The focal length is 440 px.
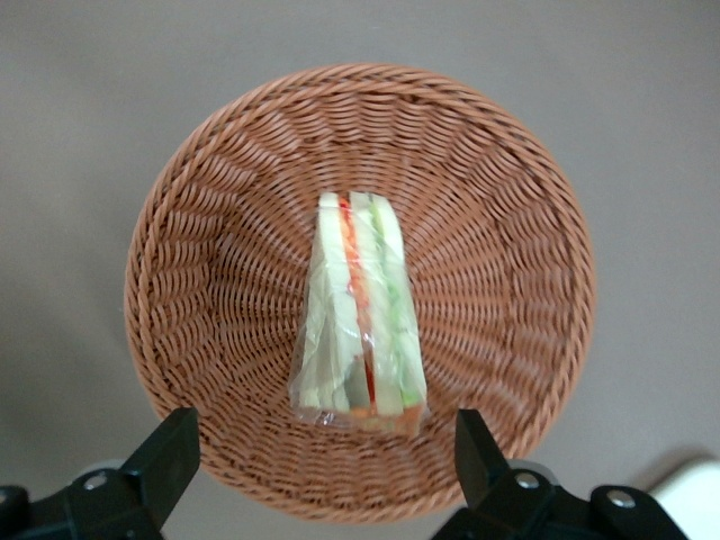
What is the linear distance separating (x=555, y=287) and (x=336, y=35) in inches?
8.92

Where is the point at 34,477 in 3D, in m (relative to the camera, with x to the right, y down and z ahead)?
(-0.253, 0.155, 0.335)

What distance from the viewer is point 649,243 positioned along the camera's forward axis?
32.8cm

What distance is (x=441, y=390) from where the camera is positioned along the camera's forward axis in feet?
1.055

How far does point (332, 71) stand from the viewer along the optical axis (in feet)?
0.812

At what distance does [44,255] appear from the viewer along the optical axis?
31.3 cm

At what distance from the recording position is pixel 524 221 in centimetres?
28.8

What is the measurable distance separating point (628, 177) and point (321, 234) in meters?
0.235

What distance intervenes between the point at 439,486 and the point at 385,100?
0.253m

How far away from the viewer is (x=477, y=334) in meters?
0.317

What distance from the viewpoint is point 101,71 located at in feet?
0.977

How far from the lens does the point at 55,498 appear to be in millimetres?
103

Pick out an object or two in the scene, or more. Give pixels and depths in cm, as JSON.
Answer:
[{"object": "basket", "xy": [225, 225], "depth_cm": 30.3}]

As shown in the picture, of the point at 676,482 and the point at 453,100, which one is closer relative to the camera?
the point at 453,100

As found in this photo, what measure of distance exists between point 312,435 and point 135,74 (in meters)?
0.285

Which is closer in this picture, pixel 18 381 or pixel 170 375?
pixel 170 375

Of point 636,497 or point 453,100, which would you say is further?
point 453,100

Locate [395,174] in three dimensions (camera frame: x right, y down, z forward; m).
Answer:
(0.022, -0.070, 0.301)
